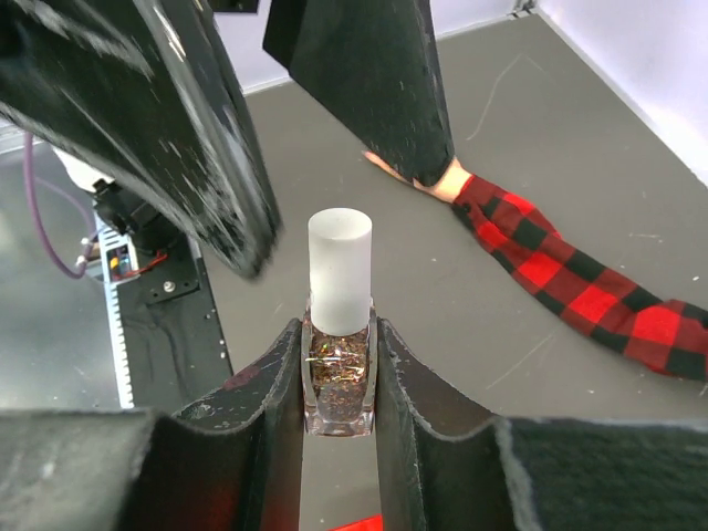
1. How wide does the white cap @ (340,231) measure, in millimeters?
14mm
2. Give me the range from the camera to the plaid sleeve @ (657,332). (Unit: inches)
The camera is 18.1in from the plaid sleeve @ (657,332).
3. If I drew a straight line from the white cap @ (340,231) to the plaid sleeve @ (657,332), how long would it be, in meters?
Roughly 0.495m in a straight line.
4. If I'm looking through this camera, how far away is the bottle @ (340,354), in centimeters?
It's 11.0cm away.
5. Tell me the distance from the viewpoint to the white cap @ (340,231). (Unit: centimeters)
9.9cm from the camera.
